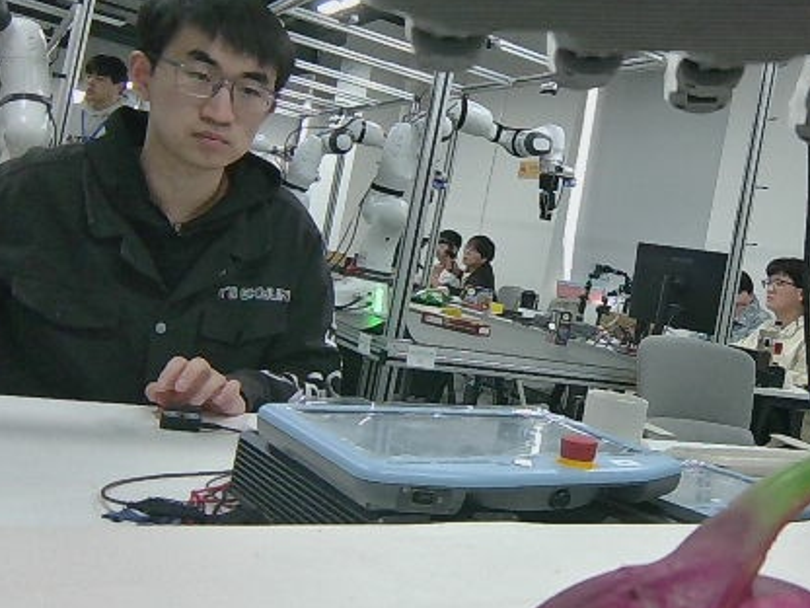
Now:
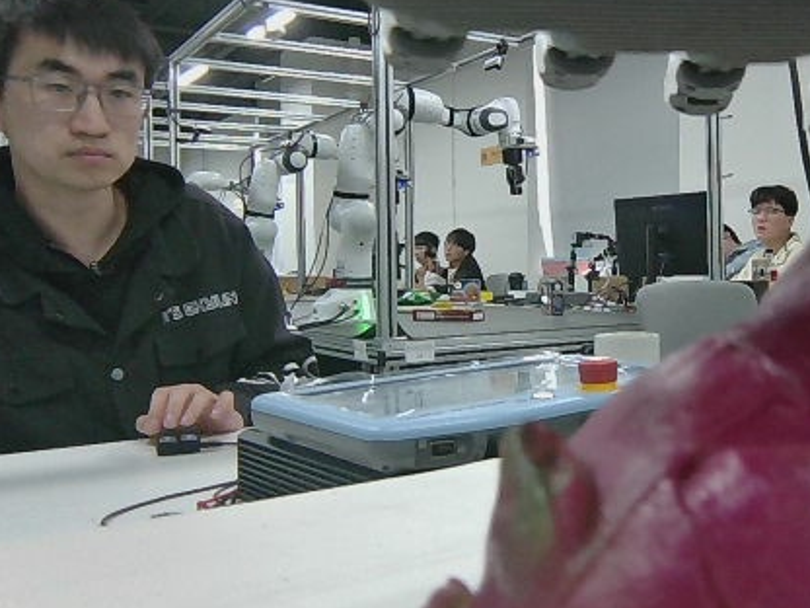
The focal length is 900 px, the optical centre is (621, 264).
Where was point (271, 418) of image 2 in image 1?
[275, 429]
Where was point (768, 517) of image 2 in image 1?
out of view
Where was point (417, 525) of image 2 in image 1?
[387, 582]
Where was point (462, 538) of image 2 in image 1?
[426, 606]
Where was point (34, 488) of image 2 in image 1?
[43, 438]
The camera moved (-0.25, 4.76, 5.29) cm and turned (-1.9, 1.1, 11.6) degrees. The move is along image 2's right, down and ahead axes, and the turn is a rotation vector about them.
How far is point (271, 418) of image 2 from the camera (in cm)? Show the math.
In image 1: (275, 429)
Lens distortion: small
Corrected for the turn = (275, 429) rotated by (1.9, -1.1, -11.6) degrees = (295, 467)
Disparity in y = 467 - 418 = 49 px
Pixels from centre = 467 - 264 = 203 px
Depth = (focal length * move down - pixels from centre * move ahead) / disparity = (900 * 4.76 - 203 * 5.29) / 49 = (4284 - 1073.87) / 49 = 3210.13 / 49 = 65.5 cm
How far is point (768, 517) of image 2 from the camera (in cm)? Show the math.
In image 1: out of view, so can't triangulate
Depth ~ 8.3 cm
